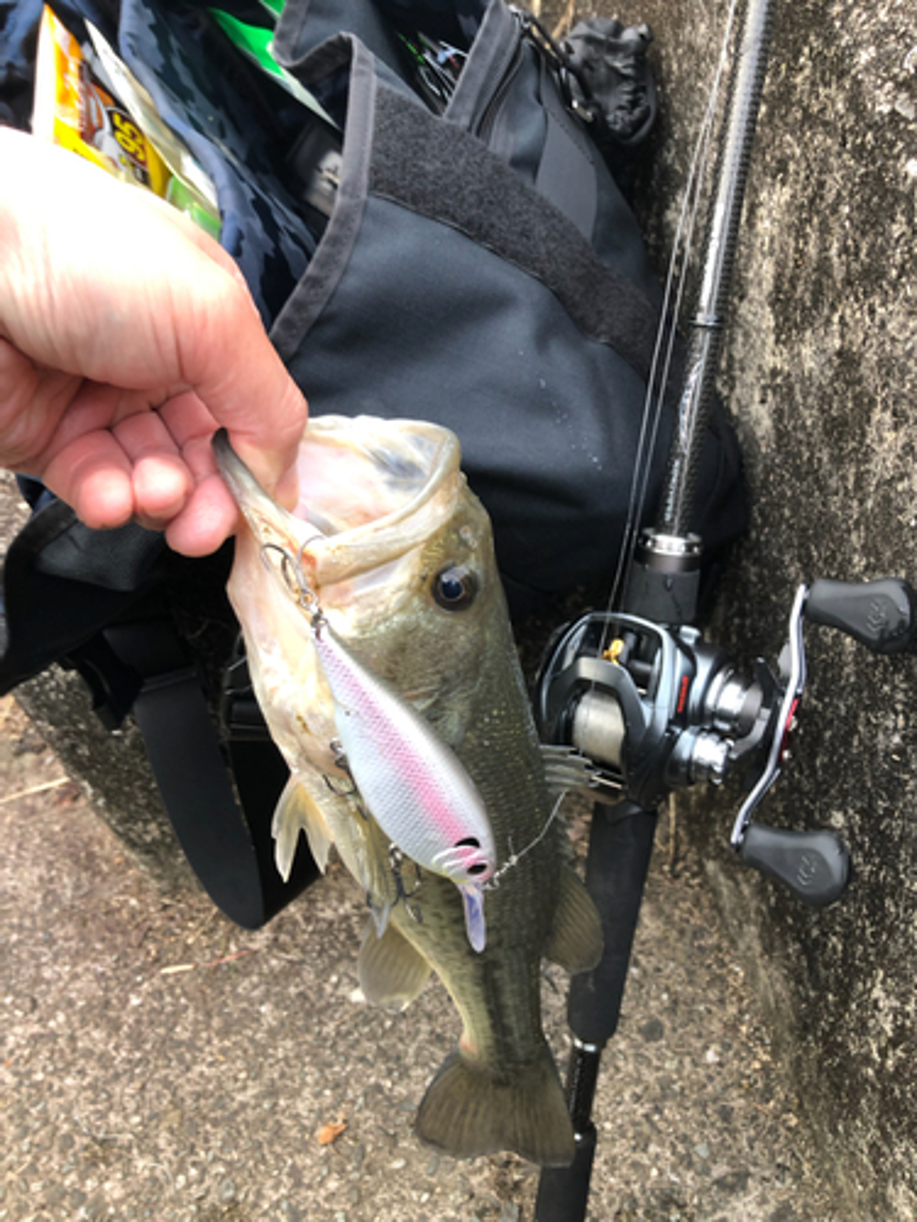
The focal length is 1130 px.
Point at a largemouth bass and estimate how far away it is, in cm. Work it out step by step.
Position in the image: (473, 697)
Endpoints: (326, 419), (531, 1159)
Span in pixels = sqrt((531 - 326)^2 + (1159 - 419)^2) = 768 px
Real span ≈ 20.9 cm
Distance from the camera = focal length * real span / span in pixels = 1130 * 20.9 / 768 = 30.8 cm
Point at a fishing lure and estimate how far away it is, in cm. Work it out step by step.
Position in the image: (404, 766)
Endpoints: (267, 546), (482, 947)
Span in pixels = sqrt((482 - 267)^2 + (947 - 546)^2) = 455 px
Real span ≈ 9.5 cm
Distance from the camera = focal length * real span / span in pixels = 1130 * 9.5 / 455 = 23.6 cm
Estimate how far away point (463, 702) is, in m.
0.309
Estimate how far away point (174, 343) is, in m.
0.246
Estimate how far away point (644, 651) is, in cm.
35.8
